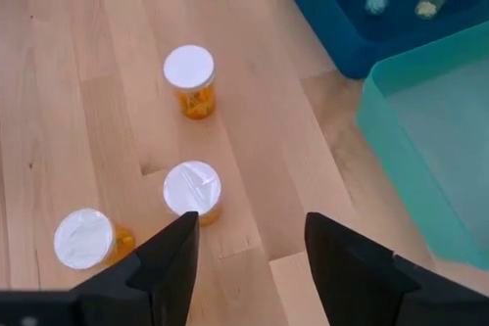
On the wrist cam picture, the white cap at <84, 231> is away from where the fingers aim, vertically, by 7 centimeters down.
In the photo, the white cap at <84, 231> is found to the left of the gripper.
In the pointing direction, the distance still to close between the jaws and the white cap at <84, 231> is 11 centimeters.
